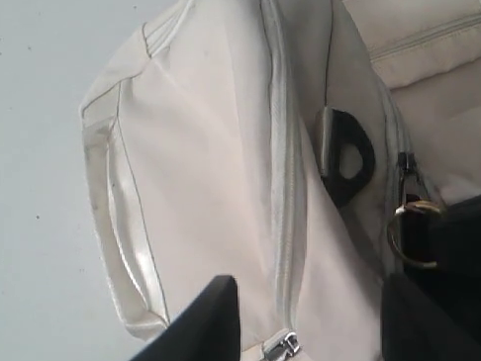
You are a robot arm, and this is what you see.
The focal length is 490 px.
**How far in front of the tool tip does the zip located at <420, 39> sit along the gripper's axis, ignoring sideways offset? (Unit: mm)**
333 millimetres forward.

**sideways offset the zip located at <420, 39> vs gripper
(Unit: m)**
I'd say 0.098 metres right.

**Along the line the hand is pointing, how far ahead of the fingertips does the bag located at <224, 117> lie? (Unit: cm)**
17.3 centimetres or so.

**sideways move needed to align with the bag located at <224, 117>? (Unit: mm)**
Roughly 47 millimetres left.

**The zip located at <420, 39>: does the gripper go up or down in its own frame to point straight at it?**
Move up.

